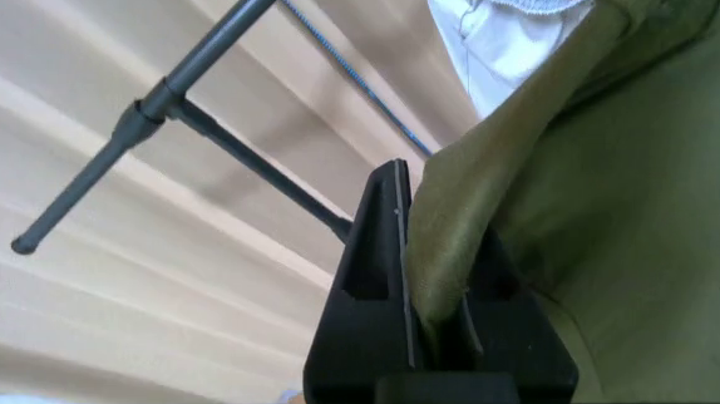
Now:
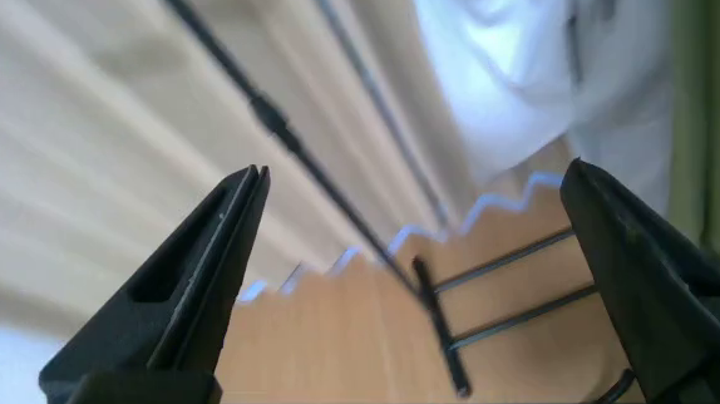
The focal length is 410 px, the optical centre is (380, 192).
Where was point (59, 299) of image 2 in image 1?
[191, 386]
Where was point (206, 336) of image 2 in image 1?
on the gripper
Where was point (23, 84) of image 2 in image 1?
[151, 222]
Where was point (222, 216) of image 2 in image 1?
on the gripper
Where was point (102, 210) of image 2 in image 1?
[218, 310]
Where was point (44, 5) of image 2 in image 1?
[162, 163]
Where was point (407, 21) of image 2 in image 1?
[464, 104]
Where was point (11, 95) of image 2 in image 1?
[144, 233]
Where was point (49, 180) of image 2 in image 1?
[175, 292]
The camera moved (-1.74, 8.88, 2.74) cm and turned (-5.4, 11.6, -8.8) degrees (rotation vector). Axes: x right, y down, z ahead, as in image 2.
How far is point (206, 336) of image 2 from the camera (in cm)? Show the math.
In image 1: it moves with the camera, so can't triangulate
Depth ~ 10.7 cm
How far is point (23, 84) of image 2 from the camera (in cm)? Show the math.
In image 1: (151, 222)
Lens distortion: small
Without the rotation = (151, 222) rotated by (5.4, -11.6, 8.8) degrees = (27, 137)
Shift in y = 137 - 84 = 53 px
Pixels from centre = 137 - 192 = -55 px
Depth = (focal length * move down - pixels from centre * move ahead) / shift = (410 * 8.88 - (-55) * 2.74) / 53 = (3640.8 - (-150.7)) / 53 = 3791.5 / 53 = 71.5 cm
